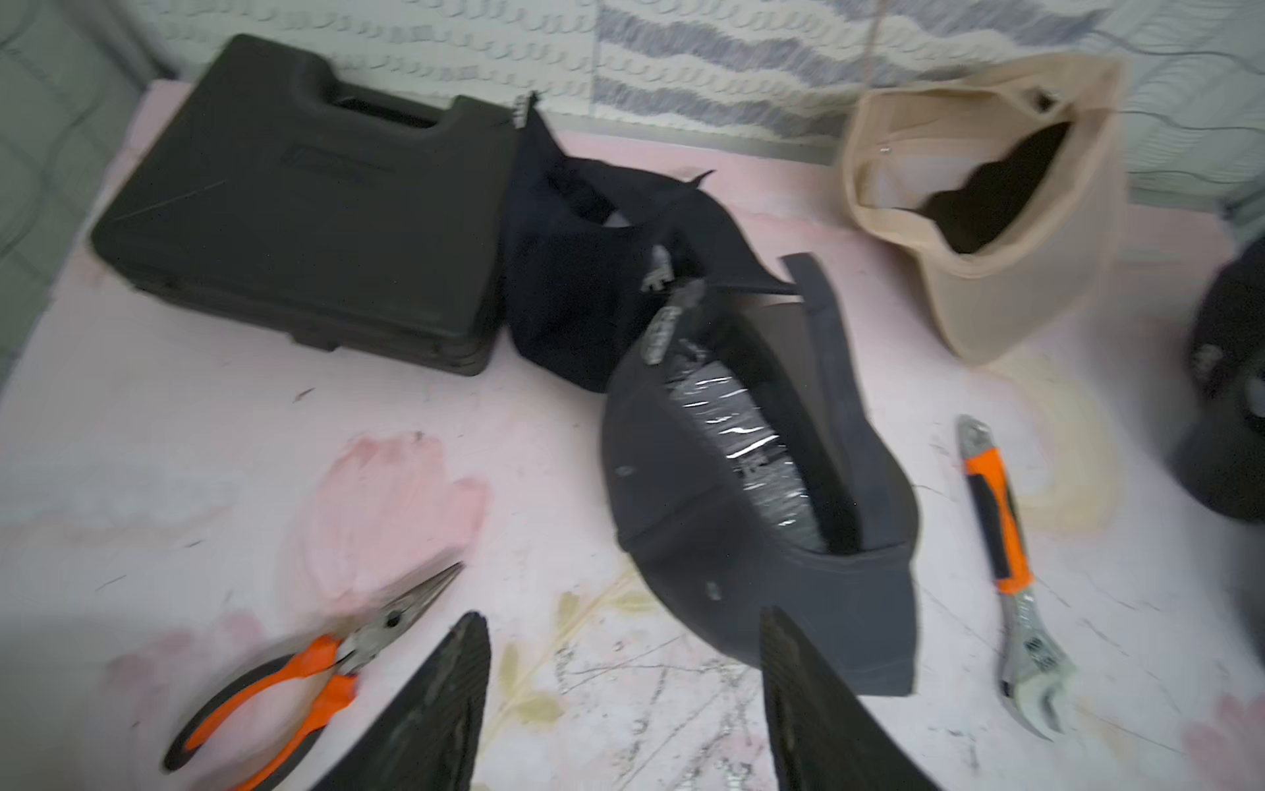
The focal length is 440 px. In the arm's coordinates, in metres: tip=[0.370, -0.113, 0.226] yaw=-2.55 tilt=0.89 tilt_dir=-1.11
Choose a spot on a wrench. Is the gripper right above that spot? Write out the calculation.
Wrench: at (1034, 677)
Where the gripper would land: (574, 608)
Gap right in the picture ≈ 0.309 m
Gap up in the picture ≈ -0.041 m
Picture right, in the arm's axes = (cos(yaw), sin(yaw)) = (cos(-2.55), sin(-2.55)) = (-0.830, -0.558)
Picture up, in the arm's axes = (-sin(yaw), cos(yaw)) = (0.558, -0.830)
Move = gap right × picture right + gap up × picture up = 0.309 × (-0.830, -0.558) + (-0.041) × (0.558, -0.830) = (-0.279, -0.138) m
Target = tip + move = (0.370, -0.113) + (-0.279, -0.138) = (0.091, -0.251) m
Length of the move = √((-0.279)² + (-0.138)²) = 0.311 m
Lined up (within 0.02 m)? 0.311 ≥ 0.02, so no
